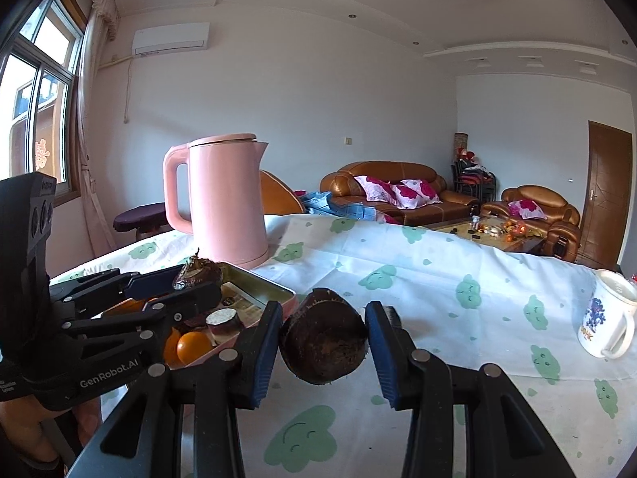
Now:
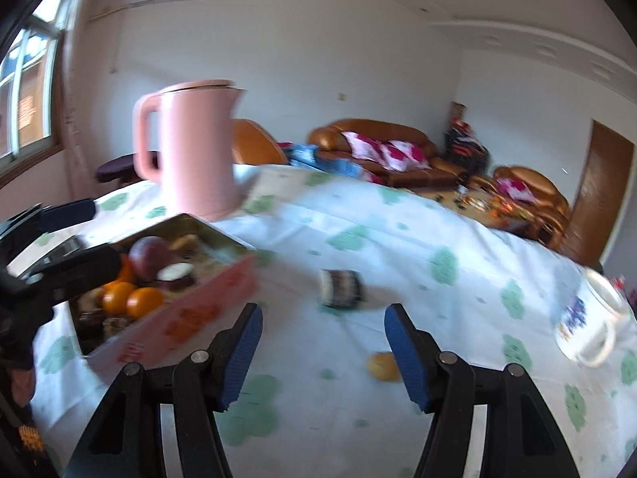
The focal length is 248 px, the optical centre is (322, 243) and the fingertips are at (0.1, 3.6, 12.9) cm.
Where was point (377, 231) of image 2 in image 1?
[404, 268]
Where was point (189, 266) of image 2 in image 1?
[232, 311]
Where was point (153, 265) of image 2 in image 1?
[196, 311]
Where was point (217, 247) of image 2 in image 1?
[256, 293]
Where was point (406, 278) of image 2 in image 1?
[436, 308]
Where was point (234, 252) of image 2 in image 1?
[273, 297]
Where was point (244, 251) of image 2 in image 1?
[284, 294]
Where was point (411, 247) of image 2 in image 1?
[437, 279]
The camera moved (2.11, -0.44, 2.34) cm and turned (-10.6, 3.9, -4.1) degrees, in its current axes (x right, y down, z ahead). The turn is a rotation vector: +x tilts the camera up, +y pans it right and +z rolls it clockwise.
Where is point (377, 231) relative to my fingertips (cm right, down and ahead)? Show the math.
Match in image 1: (404, 268)
Lens distortion: small
Corrected for the turn = (404, 268) rotated by (10.6, -3.9, 4.1) degrees = (385, 227)
Shift in x = 385 − 377 = 8 px, too small to triangulate
Depth ≈ 37.1 cm
Right of the camera ≈ 8.5 cm
Down from the camera ≈ -1.9 cm
From the fingertips = (right, down, depth) − fingertips = (8.5, -1.9, 37.1) − (0.1, 3.6, 12.9) = (8.4, -5.5, 24.2) cm
Between the fingers? no
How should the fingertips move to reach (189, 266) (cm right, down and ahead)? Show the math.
Match in image 1: (232, 311)
Lens distortion: too large to triangulate
Depth ≈ 22.1 cm
Right of the camera ≈ -13.3 cm
Down from the camera ≈ 2.2 cm
From the fingertips = (right, down, depth) − fingertips = (-13.3, 2.2, 22.1) − (0.1, 3.6, 12.9) = (-13.4, -1.4, 9.2) cm
Between the fingers? no
